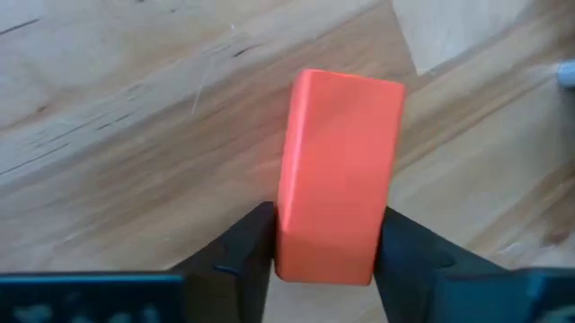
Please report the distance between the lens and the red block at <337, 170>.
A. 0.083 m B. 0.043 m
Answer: A. 0.083 m
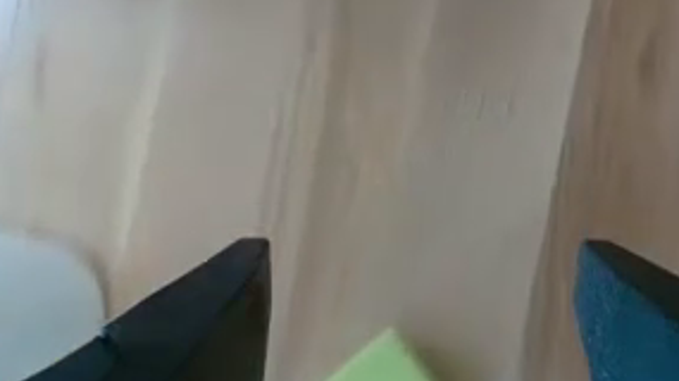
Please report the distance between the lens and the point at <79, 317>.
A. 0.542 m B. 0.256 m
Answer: B. 0.256 m
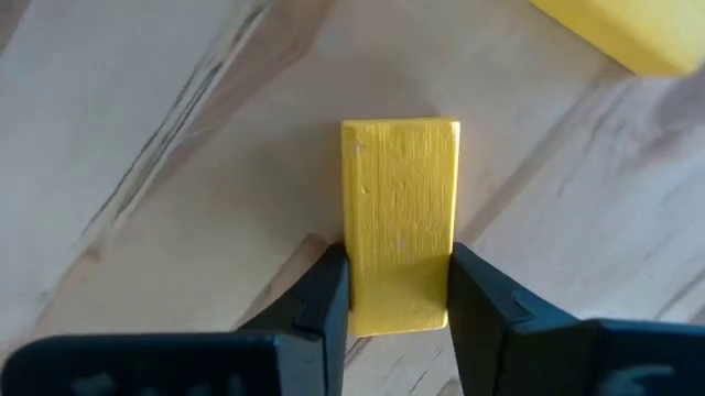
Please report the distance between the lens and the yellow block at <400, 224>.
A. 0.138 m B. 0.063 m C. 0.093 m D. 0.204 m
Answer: C. 0.093 m
